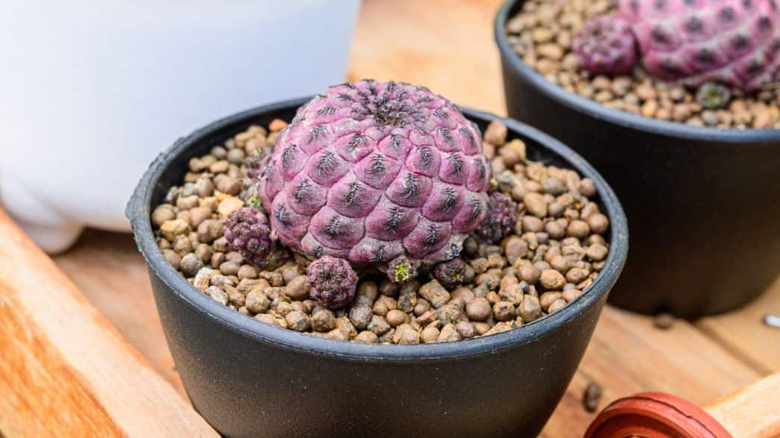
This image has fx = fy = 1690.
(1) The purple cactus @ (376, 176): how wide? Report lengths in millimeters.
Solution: 44 millimetres
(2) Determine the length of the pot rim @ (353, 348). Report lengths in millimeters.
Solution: 90 millimetres
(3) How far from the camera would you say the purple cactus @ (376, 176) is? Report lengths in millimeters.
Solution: 323 millimetres
